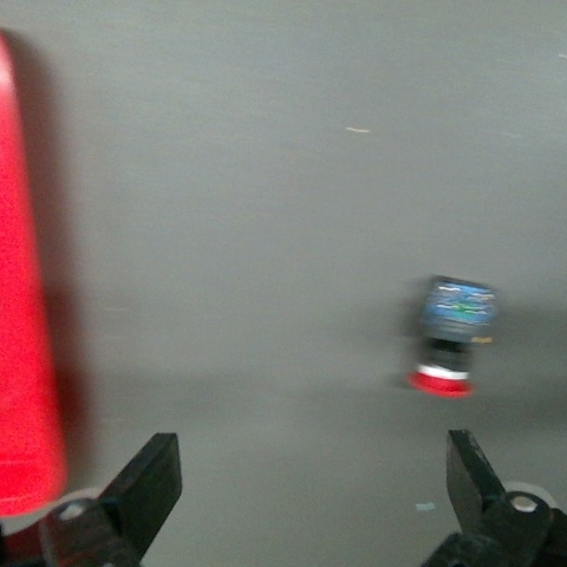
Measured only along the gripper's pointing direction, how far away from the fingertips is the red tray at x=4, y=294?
about 15.4 cm
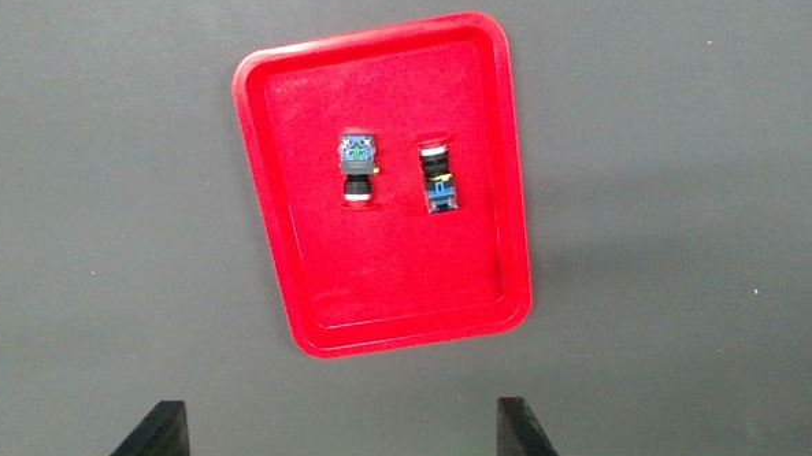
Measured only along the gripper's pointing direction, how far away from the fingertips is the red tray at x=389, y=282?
about 43.2 cm
